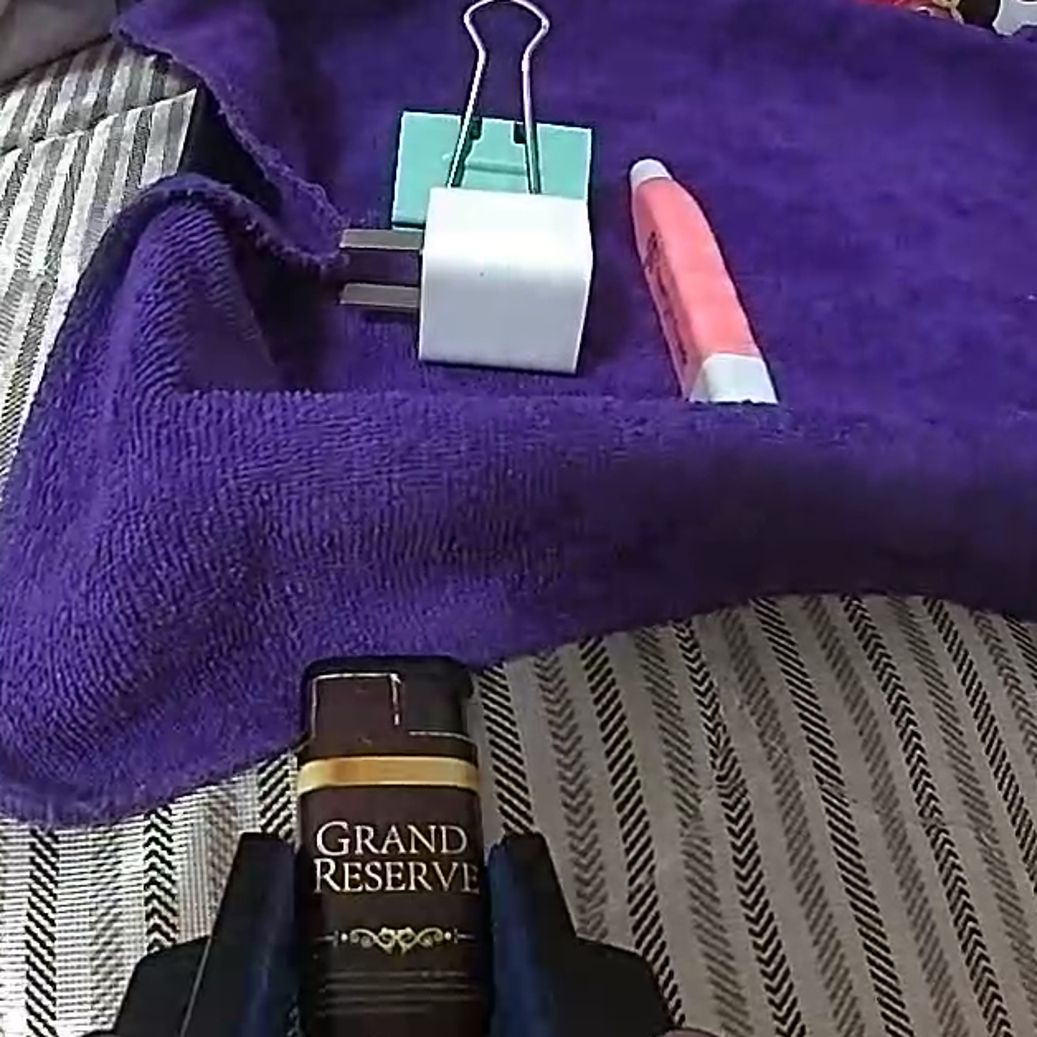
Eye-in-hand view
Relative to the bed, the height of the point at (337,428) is 37 mm.
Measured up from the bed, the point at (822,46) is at 21 mm.
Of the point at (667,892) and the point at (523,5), the point at (523,5) is higher.
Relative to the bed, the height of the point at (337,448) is 35 mm.
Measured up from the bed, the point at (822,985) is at 0 mm.
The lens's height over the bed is 121 mm.
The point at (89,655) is 18 mm above the bed.
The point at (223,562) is 26 mm above the bed.
